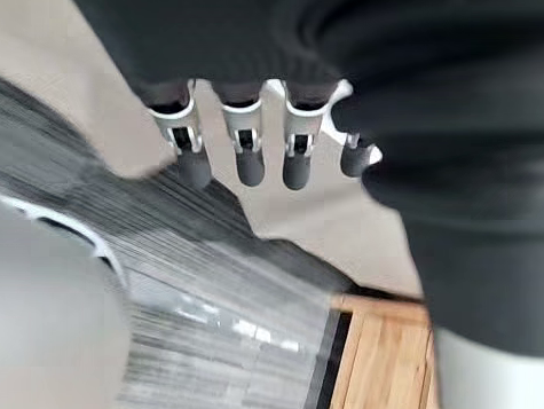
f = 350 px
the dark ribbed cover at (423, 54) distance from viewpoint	2 inches.
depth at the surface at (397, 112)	2 inches.
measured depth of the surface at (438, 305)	3 inches.
